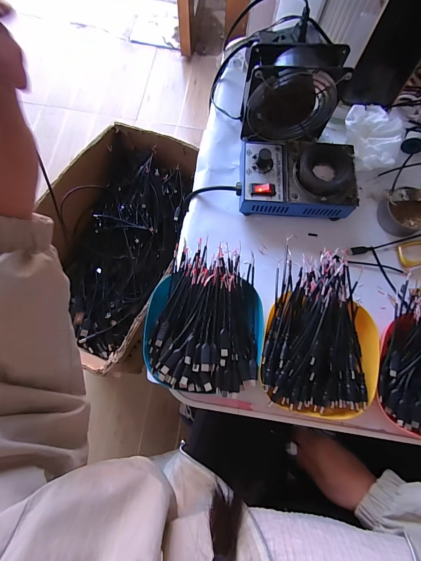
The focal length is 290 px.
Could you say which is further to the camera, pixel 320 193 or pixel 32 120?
pixel 32 120

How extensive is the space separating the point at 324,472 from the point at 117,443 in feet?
2.014

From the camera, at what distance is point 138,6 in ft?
3.774

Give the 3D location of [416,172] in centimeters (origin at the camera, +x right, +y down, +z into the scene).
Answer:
(31.8, -16.6, 45.3)

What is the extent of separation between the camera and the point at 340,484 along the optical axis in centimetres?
37.1

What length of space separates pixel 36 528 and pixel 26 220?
216 millimetres

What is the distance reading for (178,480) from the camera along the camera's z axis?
0.422m

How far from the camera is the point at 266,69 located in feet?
1.179

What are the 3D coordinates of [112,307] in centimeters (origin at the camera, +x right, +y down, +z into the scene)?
(-20.0, 5.4, 59.9)

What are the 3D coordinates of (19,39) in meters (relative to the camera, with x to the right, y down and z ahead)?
(-0.680, -0.856, 1.046)

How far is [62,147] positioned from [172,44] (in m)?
0.570

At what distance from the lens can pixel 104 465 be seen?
10.79 inches

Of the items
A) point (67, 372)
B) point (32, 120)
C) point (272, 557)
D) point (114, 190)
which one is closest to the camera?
point (272, 557)

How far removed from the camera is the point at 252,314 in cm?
35.9

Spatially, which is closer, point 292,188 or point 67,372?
point 67,372

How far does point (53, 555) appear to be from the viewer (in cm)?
18.4

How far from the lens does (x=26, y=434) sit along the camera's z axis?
9.62 inches

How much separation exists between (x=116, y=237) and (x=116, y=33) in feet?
3.214

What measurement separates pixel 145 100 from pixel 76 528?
1197 millimetres

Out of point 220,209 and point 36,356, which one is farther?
point 220,209

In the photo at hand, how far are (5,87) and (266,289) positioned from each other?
311mm

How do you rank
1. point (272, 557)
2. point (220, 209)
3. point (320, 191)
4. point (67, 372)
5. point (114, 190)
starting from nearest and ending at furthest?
point (272, 557) < point (67, 372) < point (320, 191) < point (220, 209) < point (114, 190)

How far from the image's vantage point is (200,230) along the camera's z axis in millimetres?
407
